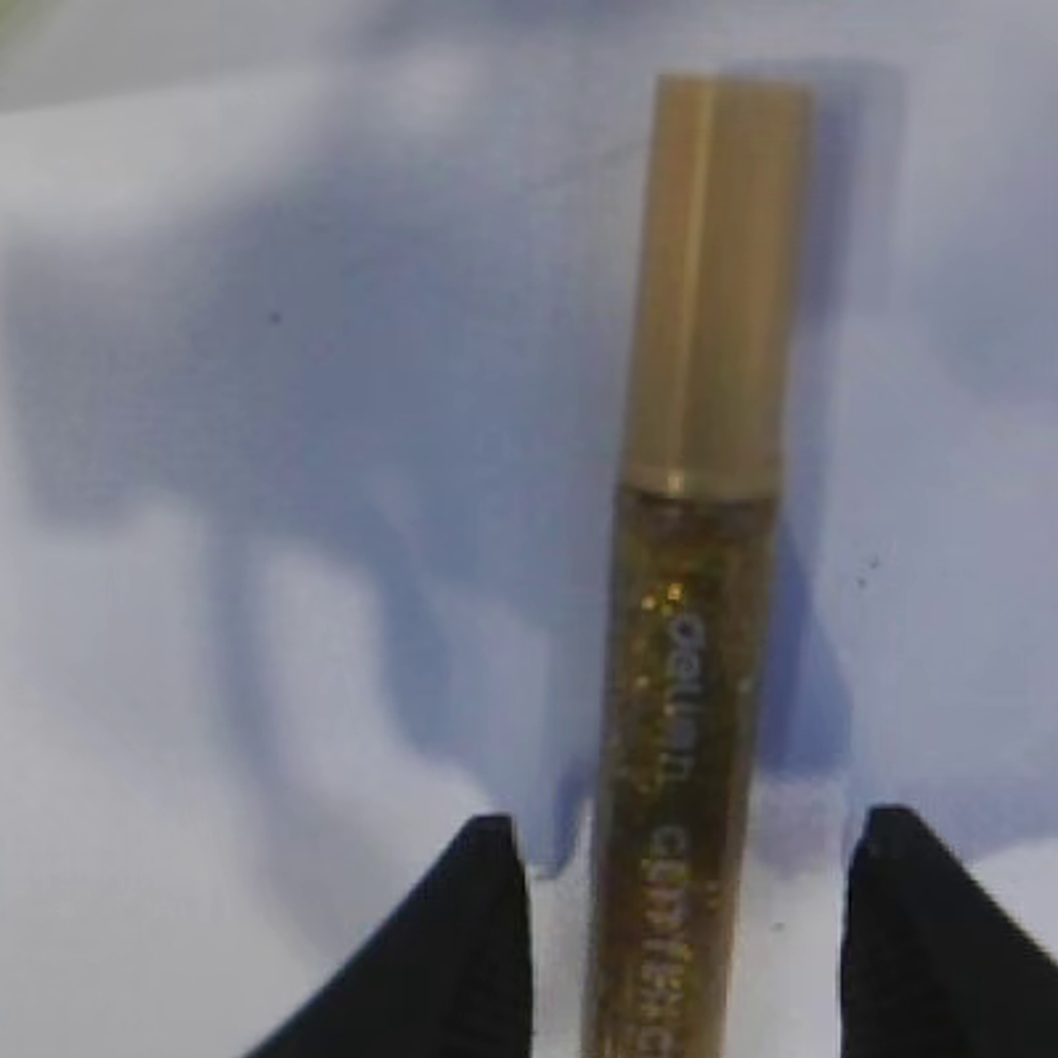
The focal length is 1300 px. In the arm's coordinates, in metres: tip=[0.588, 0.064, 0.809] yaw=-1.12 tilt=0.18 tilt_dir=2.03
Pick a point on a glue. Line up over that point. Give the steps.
Glue: at (690, 656)
Spot straight below the gripper: (677, 848)
Offset right in the image ≈ 0.001 m
Offset up in the image ≈ 0.021 m
Image right, in the arm's axes = (cos(yaw), sin(yaw)) = (cos(-1.12), sin(-1.12)) = (0.436, -0.900)
Image up, in the arm's axes = (-sin(yaw), cos(yaw)) = (0.900, 0.436)
Move = offset right * image right + offset up * image up = 0.001 * (0.436, -0.900) + 0.021 * (0.900, 0.436) = (0.019, 0.008) m
Target = tip + move = (0.588, 0.064) + (0.019, 0.008) = (0.607, 0.072) m
Length of the move = sqrt(0.019^2 + 0.008^2) = 0.021 m
Lined up before the move (within 0.02 m)? 0.021 >= 0.02, so no
